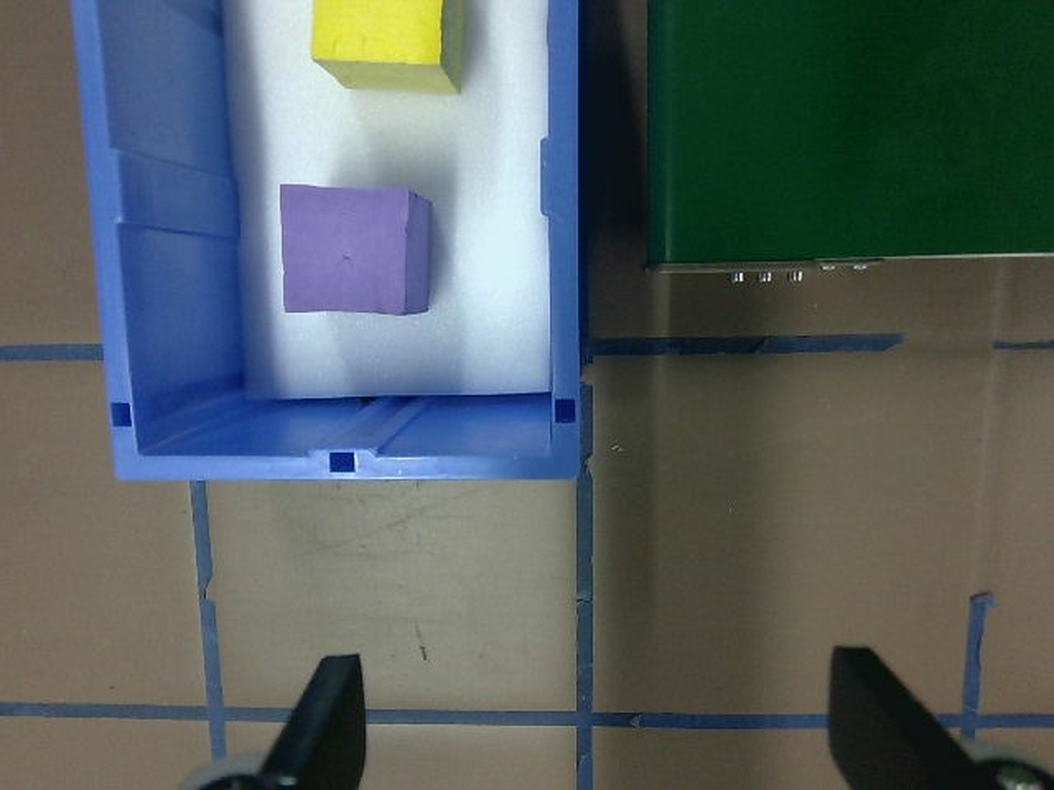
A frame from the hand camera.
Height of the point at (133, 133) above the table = 0.12 m.
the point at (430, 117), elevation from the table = 0.03 m.
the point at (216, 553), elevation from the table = 0.00 m.
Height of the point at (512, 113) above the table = 0.03 m.
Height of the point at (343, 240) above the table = 0.09 m.
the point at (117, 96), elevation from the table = 0.13 m.
